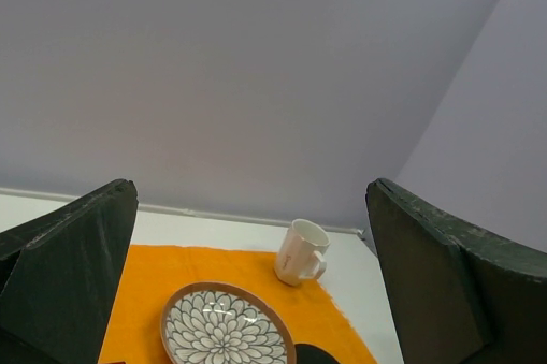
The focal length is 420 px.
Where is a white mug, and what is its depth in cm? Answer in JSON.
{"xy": [300, 261], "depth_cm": 79.0}
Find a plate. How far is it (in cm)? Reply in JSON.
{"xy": [226, 339], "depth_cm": 62.1}
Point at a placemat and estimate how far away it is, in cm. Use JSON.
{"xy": [134, 363], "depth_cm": 53.1}
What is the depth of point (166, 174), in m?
0.875
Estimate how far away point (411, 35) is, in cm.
94.9
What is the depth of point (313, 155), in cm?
100.8
